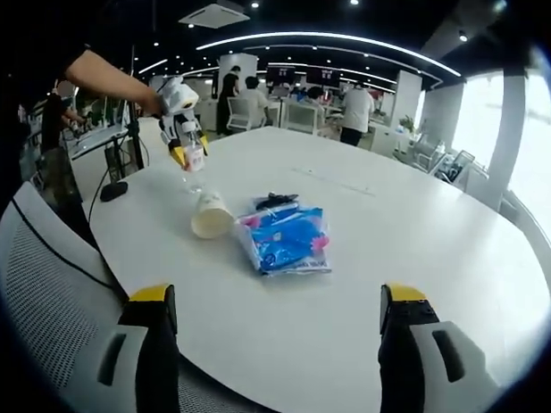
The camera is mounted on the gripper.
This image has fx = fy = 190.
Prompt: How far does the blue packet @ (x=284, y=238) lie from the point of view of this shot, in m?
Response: approximately 0.291 m

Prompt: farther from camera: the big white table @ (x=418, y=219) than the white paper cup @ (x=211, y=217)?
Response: yes

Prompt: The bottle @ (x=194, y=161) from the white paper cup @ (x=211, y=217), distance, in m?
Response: approximately 0.171 m

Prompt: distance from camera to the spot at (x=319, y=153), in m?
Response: approximately 0.791 m

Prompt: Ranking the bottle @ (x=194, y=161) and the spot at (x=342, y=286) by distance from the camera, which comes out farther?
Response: the bottle @ (x=194, y=161)

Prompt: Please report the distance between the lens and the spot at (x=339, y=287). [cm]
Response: approximately 26.3 cm

